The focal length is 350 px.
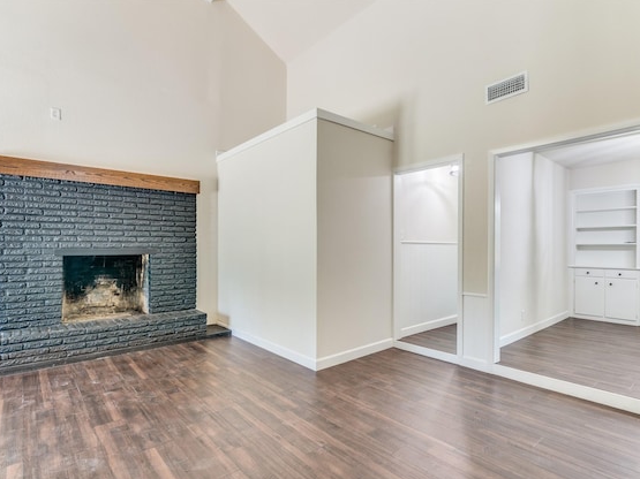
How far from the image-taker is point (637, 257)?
538 cm

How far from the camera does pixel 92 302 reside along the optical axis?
16.1 ft

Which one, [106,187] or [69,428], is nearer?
[69,428]

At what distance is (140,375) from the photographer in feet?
11.7

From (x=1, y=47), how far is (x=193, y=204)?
8.53 ft

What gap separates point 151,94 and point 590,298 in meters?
7.56

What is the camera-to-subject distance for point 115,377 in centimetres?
353

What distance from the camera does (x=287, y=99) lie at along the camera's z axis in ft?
21.1

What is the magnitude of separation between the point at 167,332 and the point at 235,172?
7.62ft

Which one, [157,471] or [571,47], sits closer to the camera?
[157,471]

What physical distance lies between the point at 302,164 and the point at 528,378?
10.0 feet

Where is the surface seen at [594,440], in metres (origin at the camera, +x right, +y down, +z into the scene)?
(1.83, 1.34, 2.26)

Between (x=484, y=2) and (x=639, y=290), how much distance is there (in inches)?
194

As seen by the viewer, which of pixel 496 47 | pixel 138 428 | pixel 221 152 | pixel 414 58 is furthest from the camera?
pixel 221 152

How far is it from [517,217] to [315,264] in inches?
115

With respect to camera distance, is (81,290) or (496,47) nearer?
(496,47)

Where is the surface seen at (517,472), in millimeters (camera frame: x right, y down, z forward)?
(1120, 1325, 1948)

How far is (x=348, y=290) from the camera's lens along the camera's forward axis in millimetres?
3924

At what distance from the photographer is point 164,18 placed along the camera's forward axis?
5.07 metres

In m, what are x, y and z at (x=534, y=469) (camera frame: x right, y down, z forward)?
(1.24, 1.33, 1.98)

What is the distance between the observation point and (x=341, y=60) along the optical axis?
210 inches

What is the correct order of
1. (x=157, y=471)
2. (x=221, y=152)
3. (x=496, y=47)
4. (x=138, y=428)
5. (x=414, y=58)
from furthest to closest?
(x=221, y=152)
(x=414, y=58)
(x=496, y=47)
(x=138, y=428)
(x=157, y=471)

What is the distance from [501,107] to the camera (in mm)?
3442
